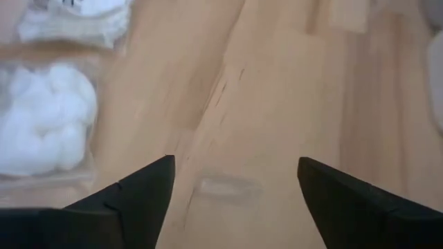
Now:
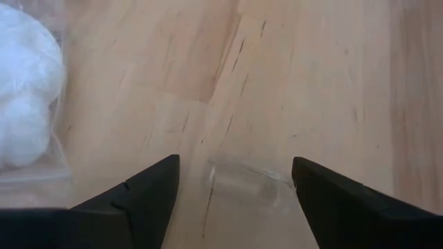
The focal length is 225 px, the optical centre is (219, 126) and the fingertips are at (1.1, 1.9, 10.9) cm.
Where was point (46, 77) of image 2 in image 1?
[85, 111]
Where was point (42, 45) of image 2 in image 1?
[84, 90]
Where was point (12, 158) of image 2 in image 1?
[61, 165]
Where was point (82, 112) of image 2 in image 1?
[107, 135]
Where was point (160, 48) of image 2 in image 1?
[163, 90]
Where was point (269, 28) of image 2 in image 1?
[247, 73]
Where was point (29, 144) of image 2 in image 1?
[72, 155]
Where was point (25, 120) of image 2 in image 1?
[72, 139]
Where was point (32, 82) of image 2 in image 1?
[77, 115]
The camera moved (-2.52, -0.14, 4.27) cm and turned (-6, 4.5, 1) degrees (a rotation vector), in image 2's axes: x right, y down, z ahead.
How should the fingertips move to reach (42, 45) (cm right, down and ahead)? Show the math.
In image 1: (84, 90)
Lens distortion: small, but the point shifts too little to triangulate reliably
Depth ≈ 10.5 cm
Right of the camera = (x - centre x) * depth / focal length = (42 - 219) * 10.5 / 225 = -8.3 cm
Down from the camera = (y - centre y) * depth / focal length = (45 - 126) * 10.5 / 225 = -3.8 cm
From the fingertips = (right, down, depth) - fingertips = (-8.3, -3.8, 10.5) - (1.1, 1.9, 10.9) = (-9.4, -5.7, -0.4) cm
Between the fingers? no
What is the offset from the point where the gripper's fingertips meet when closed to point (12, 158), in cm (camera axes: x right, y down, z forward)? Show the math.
In image 1: (61, 165)
Lens distortion: small
Without the rotation = (61, 165) rotated by (6, -4.5, -1) degrees = (36, 146)
Disparity in x = 36 - 12 = 24 px
Pixels from centre = 36 - 219 = -183 px
Depth = (focal length * move right - pixels from centre * move ahead) / disparity = (225 * (-2.52) - (-183) * 4.27) / 24 = (-567 - (-781.41)) / 24 = 214.41 / 24 = 8.9 cm
Right of the camera = (x - centre x) * depth / focal length = (12 - 219) * 8.9 / 225 = -8.2 cm
Down from the camera = (y - centre y) * depth / focal length = (158 - 126) * 8.9 / 225 = 1.3 cm
From the fingertips = (right, down, depth) - fingertips = (-8.2, 1.3, 8.9) - (1.1, 1.9, 10.9) = (-9.3, -0.6, -2.0) cm
Between the fingers? no
